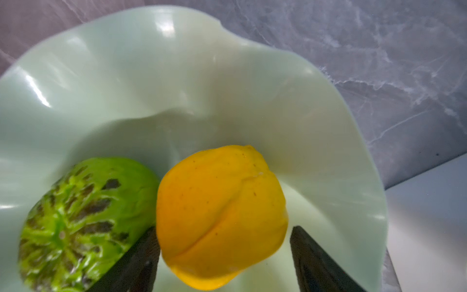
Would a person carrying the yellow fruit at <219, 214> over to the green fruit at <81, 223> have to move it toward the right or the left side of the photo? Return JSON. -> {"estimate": "left"}
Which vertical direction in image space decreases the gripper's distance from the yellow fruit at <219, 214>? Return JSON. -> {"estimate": "up"}
